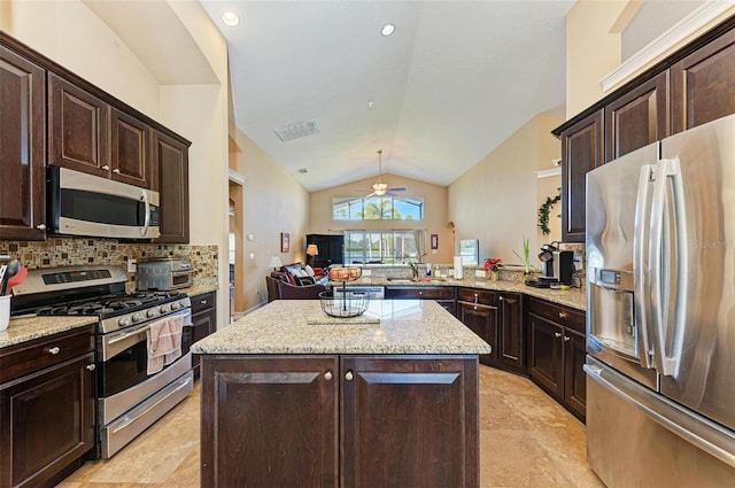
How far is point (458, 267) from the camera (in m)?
4.086
